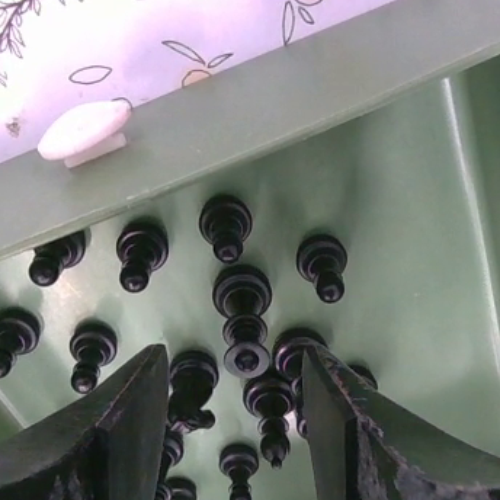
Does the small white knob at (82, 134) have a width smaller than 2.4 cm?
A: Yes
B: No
A
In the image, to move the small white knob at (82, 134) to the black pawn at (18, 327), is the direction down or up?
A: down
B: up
A
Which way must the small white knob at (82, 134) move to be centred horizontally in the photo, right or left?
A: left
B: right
B
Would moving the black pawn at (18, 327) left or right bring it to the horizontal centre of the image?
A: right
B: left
A
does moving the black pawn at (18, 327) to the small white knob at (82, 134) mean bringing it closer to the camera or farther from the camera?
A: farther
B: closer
B
